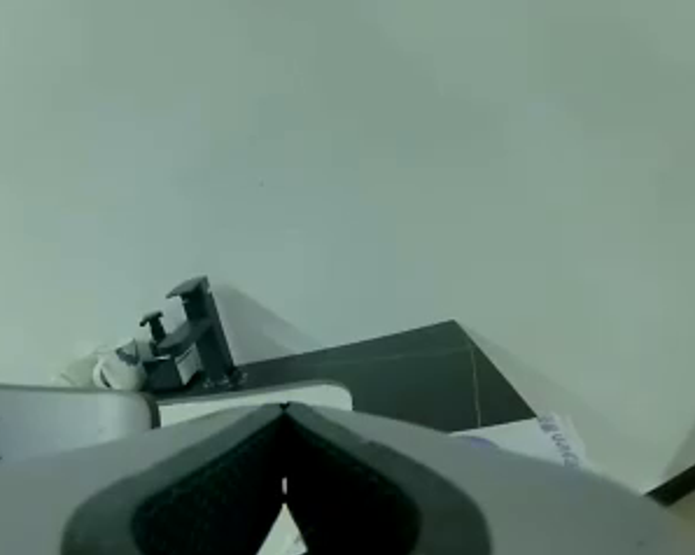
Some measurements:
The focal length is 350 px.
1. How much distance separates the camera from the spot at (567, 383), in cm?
Approximately 65.4 cm.
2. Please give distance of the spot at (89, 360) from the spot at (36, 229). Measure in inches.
Approximately 11.8 in.
